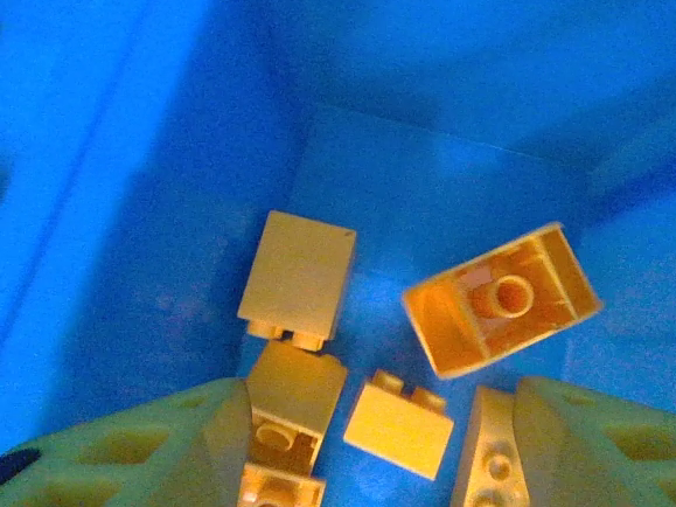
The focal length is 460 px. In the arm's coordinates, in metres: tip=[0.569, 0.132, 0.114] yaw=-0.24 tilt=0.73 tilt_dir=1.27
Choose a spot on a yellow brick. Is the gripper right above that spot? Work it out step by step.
Yellow brick: at (297, 282)
Spot straight below the gripper: (373, 385)
Offset right in the picture ≈ -0.026 m
Offset up in the picture ≈ 0.033 m
Picture right, in the arm's axes = (cos(yaw), sin(yaw)) = (cos(-0.24), sin(-0.24)) = (0.971, -0.238)
Picture up, in the arm's axes = (-sin(yaw), cos(yaw)) = (0.238, 0.971)
Move = offset right × picture right + offset up × picture up = -0.026 × (0.971, -0.238) + 0.033 × (0.238, 0.971) = (-0.017, 0.038) m
Goal = tip + move = (0.569, 0.132) + (-0.017, 0.038) = (0.552, 0.170) m
Length of the move = √((-0.017)² + 0.038²) = 0.042 m
Lined up (within 0.02 m)? 0.042 ≥ 0.02, so no
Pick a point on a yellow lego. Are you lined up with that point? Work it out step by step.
Yellow lego: at (403, 430)
Spot straight below the gripper: (373, 385)
Offset right in the picture ≈ 0.010 m
Offset up in the picture ≈ -0.014 m
Picture right, in the arm's axes = (cos(yaw), sin(yaw)) = (cos(-0.24), sin(-0.24)) = (0.971, -0.238)
Picture up, in the arm's axes = (-sin(yaw), cos(yaw)) = (0.238, 0.971)
Move = offset right × picture right + offset up × picture up = 0.010 × (0.971, -0.238) + (-0.014) × (0.238, 0.971) = (0.006, -0.016) m
Goal = tip + move = (0.569, 0.132) + (0.006, -0.016) = (0.575, 0.116) m
Length of the move = √(0.006² + (-0.016)²) = 0.017 m
Lined up (within 0.02 m)? 0.017 < 0.02, so yes
